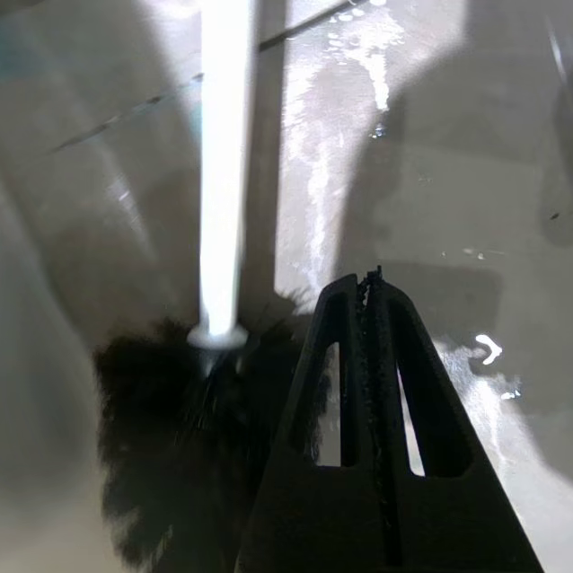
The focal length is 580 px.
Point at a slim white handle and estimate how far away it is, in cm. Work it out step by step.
Position in the image: (221, 97)
Endpoints: (201, 173), (246, 174)
Size in pixels = sqrt((246 - 201)^2 + (174 - 173)^2) = 45 px
True size: about 1.5 cm
Depth = focal length * true size / size in pixels = 580 * 1.5 / 45 = 19.3 cm
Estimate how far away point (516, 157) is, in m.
0.18
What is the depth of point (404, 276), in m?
0.20
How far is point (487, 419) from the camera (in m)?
0.21
